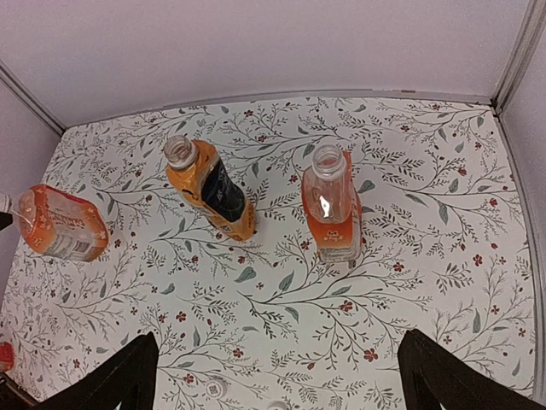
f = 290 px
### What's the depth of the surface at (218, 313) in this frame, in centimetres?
39.7 cm

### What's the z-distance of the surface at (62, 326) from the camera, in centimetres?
43.1 cm

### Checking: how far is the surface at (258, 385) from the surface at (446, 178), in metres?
0.421 m

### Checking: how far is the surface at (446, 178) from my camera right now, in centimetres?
41.4 cm

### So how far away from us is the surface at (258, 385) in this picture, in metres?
0.340 m

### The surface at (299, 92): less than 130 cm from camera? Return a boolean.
true

